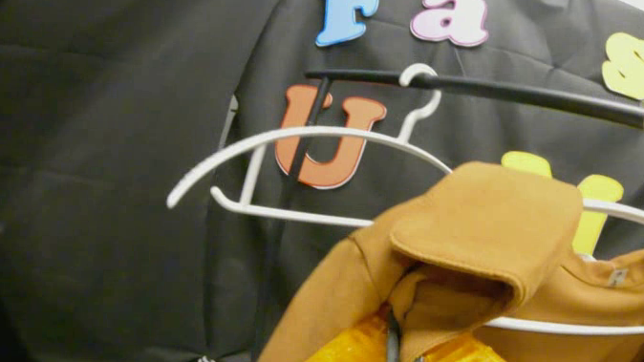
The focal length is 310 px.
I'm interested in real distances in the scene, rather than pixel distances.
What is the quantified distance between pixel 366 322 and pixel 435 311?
0.031 m

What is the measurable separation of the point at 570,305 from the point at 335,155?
668 millimetres

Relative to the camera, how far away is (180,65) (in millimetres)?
751

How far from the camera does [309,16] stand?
2.858 ft

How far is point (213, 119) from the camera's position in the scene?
87.6 cm

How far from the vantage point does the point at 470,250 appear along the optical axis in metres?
0.102

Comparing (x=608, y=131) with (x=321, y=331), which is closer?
(x=321, y=331)

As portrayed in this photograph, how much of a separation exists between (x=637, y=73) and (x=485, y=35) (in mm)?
444

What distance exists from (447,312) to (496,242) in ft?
0.130

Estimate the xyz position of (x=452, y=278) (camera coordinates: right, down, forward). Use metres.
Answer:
(0.053, 0.049, 0.116)

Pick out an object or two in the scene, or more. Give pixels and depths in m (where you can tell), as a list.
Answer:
- tan-brown coat (525, 273): 0.086 m
- empty white hanger (308, 132)
- black rail (562, 101): 0.160 m

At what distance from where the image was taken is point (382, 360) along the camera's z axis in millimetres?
92

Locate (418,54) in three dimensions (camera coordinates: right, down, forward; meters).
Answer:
(0.238, -0.381, 0.713)

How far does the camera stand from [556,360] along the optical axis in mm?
126

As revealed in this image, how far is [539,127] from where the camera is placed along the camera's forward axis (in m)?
0.559

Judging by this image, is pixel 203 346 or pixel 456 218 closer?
pixel 456 218

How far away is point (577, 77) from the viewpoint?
1.683 feet

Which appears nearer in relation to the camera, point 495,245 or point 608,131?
point 495,245
